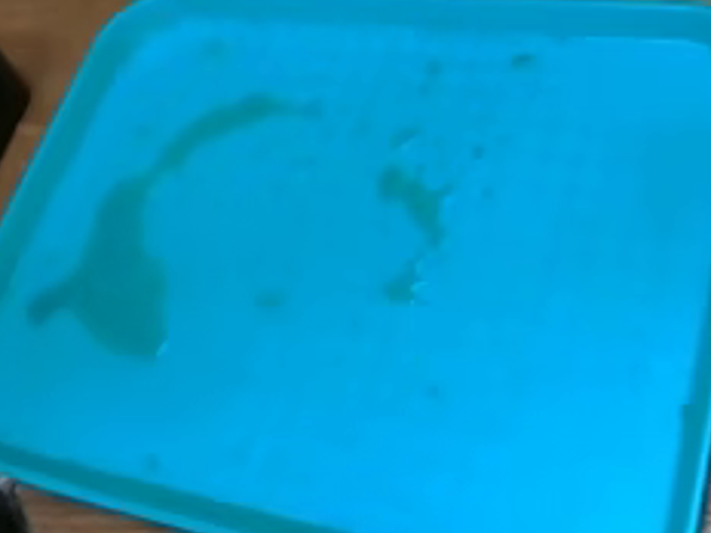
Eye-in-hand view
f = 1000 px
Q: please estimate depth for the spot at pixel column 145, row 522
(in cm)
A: That's 49.8 cm.
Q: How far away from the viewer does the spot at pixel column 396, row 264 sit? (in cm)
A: 50.0 cm.
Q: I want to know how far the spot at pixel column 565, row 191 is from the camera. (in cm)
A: It's about 48.1 cm away.
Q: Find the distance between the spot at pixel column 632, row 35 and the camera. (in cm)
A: Approximately 50.3 cm.
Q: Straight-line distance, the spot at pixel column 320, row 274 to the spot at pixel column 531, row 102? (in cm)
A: Looks like 14.1 cm.
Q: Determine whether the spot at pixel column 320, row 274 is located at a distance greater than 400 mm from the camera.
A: Yes
